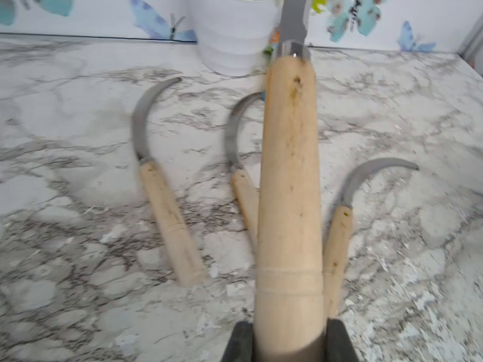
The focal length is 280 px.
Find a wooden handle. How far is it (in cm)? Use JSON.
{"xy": [187, 265], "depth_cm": 24.6}
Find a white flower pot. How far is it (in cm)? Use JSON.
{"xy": [234, 22], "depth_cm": 34.9}
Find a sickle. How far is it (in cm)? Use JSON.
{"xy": [336, 246], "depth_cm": 27.8}
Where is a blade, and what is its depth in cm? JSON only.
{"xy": [140, 113], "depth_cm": 34.9}
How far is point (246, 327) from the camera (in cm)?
8.8
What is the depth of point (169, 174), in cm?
30.9
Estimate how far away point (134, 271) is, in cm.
24.5
